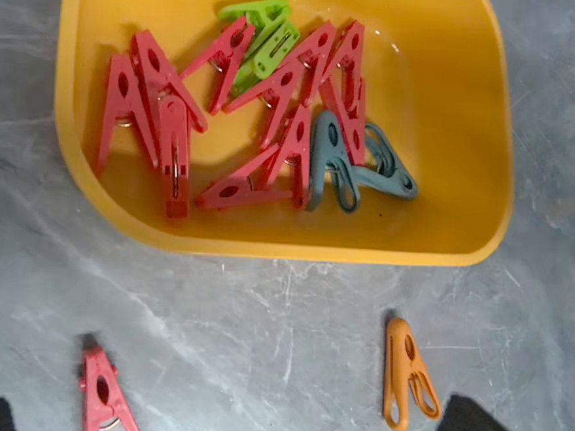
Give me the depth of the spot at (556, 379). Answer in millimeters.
It's 386 millimeters away.
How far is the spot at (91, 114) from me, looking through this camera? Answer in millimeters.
Maybe 198 millimeters.
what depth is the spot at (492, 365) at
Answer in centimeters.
Approximately 34.5 centimeters.
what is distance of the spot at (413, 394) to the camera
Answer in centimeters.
Its depth is about 29.9 centimeters.
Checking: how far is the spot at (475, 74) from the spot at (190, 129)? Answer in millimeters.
About 182 millimeters, straight-line.
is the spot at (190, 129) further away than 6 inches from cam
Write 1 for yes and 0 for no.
1
